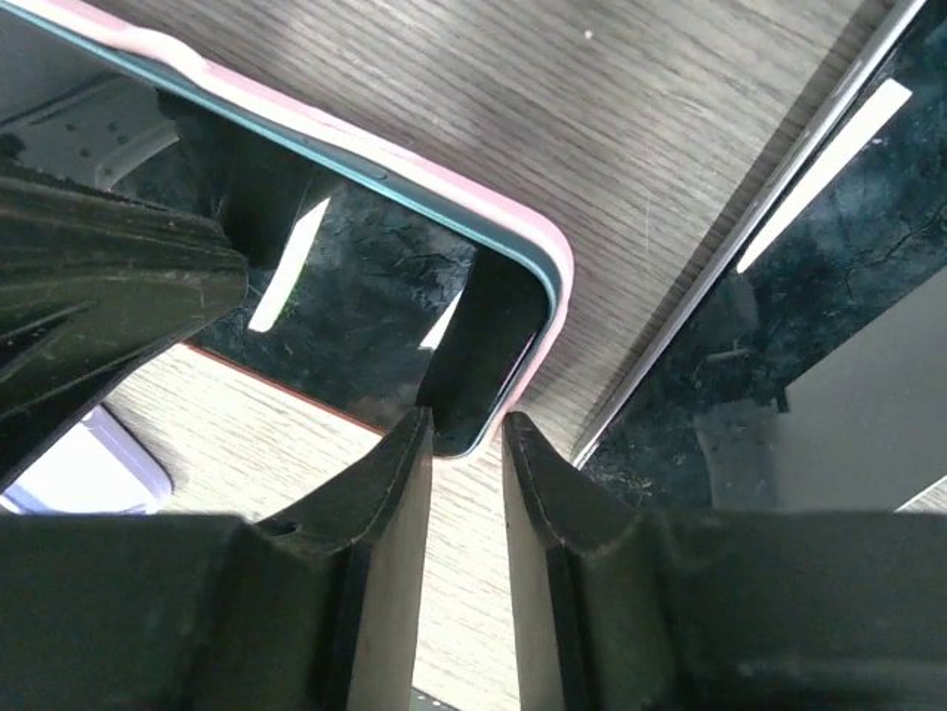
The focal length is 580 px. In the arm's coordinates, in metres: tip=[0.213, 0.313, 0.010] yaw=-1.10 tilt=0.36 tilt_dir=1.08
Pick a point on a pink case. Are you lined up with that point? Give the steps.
Pink case: pixel (252, 97)
Going straight down, the gripper lands at: (464, 424)
Gap right in the image ~ -0.039 m
Gap up in the image ~ 0.078 m
Image right, in the arm's axes = (cos(yaw), sin(yaw)) = (cos(-1.10), sin(-1.10)) = (0.454, -0.891)
Image up, in the arm's axes = (-sin(yaw), cos(yaw)) = (0.891, 0.454)
Move = gap right * image right + gap up * image up = -0.039 * (0.454, -0.891) + 0.078 * (0.891, 0.454) = (0.052, 0.070) m
Target = tip + move = (0.213, 0.313) + (0.052, 0.070) = (0.265, 0.383) m
Distance to move = sqrt(0.052**2 + 0.070**2) = 0.087 m
Lined up (within 0.02 m)? 0.087 >= 0.02, so no
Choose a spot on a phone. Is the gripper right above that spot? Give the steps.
Phone: pixel (406, 285)
Going straight down, the gripper lands at: (464, 424)
Gap right in the image ~ -0.011 m
Gap up in the image ~ 0.043 m
Image right, in the arm's axes = (cos(yaw), sin(yaw)) = (cos(-1.10), sin(-1.10)) = (0.454, -0.891)
Image up, in the arm's axes = (-sin(yaw), cos(yaw)) = (0.891, 0.454)
Move = gap right * image right + gap up * image up = -0.011 * (0.454, -0.891) + 0.043 * (0.891, 0.454) = (0.033, 0.029) m
Target = tip + move = (0.213, 0.313) + (0.033, 0.029) = (0.246, 0.342) m
Distance to move = sqrt(0.033**2 + 0.029**2) = 0.044 m
Lined up (within 0.02 m)? 0.044 >= 0.02, so no
